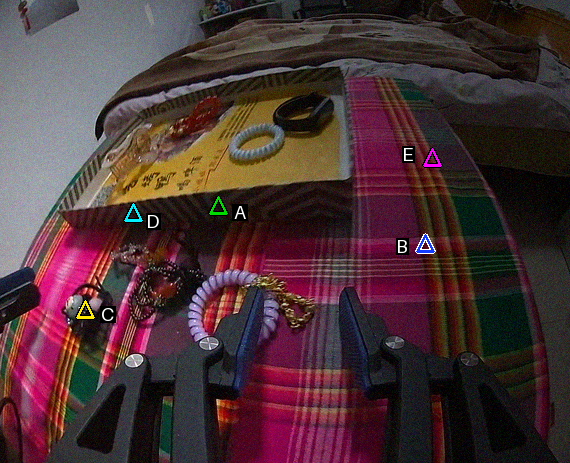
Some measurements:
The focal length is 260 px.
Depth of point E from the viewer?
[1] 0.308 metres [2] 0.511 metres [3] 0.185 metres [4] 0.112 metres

3

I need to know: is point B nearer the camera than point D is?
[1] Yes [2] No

1

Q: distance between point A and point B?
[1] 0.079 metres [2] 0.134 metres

2

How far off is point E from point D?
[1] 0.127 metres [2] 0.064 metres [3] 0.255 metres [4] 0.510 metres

3

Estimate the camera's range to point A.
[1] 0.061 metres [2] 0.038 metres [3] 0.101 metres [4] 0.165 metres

4

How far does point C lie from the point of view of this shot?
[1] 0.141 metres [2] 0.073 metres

1

